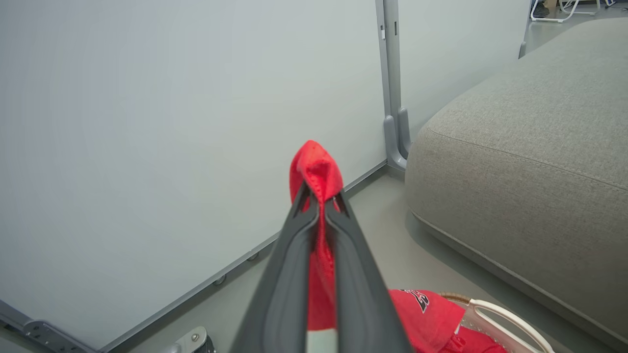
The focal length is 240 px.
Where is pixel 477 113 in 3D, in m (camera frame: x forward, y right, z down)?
(0.442, 0.306, -0.102)

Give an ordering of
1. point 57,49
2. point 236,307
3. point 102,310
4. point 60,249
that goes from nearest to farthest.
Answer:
point 57,49 < point 60,249 < point 102,310 < point 236,307

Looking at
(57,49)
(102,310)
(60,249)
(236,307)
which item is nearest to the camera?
(57,49)

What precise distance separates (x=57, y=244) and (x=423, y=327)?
58.0cm

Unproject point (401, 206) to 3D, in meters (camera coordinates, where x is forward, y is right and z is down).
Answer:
(0.749, 0.274, 0.120)

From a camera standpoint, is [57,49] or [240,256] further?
[240,256]

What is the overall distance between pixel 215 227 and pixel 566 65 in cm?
85.6

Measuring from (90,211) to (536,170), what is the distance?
0.73m

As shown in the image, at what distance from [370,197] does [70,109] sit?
757mm

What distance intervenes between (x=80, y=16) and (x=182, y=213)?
0.37 meters

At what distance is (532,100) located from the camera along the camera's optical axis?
414 millimetres

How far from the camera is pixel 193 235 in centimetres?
53.2

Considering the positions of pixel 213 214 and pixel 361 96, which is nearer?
pixel 213 214

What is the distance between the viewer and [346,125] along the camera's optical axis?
684 mm

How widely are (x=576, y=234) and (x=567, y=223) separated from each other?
0.02m

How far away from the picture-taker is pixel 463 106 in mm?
479

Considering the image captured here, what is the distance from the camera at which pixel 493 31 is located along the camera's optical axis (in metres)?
0.95

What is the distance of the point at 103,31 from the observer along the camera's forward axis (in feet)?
1.10

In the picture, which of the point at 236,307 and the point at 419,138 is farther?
the point at 236,307

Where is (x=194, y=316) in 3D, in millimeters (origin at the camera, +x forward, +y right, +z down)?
(602, -313, 387)

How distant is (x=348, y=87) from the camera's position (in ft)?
2.11

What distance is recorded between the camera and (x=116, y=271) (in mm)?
461

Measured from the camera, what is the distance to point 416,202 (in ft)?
1.78
